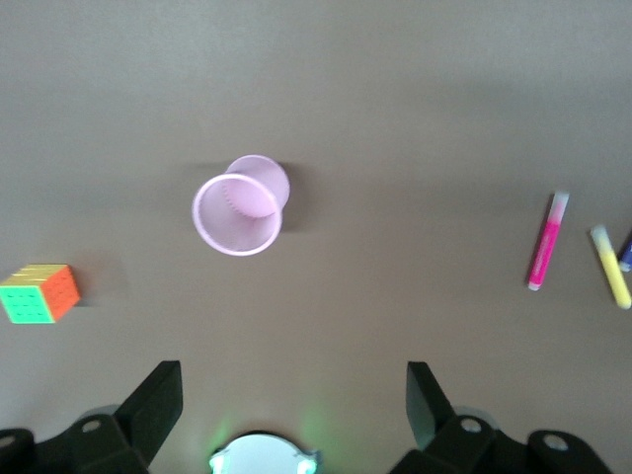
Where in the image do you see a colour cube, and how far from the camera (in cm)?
[39,292], 49.2 cm

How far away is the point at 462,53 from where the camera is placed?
0.398m

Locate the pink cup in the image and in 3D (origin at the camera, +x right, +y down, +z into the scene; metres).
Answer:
[239, 206], at (-0.099, -0.043, 0.479)

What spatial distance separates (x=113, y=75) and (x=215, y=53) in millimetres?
123

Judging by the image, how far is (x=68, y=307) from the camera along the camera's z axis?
53.9 cm

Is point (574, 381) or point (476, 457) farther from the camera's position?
point (574, 381)

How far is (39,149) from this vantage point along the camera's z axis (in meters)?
0.471

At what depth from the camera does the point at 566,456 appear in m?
0.090

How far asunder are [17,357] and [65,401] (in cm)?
10.9

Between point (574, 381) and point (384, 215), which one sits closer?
point (384, 215)

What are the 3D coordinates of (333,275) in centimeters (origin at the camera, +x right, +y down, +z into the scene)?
(1.9, 4.6, 52.1)

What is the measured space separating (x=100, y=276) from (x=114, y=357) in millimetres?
153

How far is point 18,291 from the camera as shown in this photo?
1.617 ft

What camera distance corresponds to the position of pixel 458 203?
1.535 ft

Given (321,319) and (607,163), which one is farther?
(321,319)

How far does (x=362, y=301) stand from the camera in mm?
536

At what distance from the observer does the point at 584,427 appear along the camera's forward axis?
2.006 ft

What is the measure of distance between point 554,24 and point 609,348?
445mm

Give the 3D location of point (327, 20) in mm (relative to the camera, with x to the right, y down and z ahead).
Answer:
(9, -229, 393)
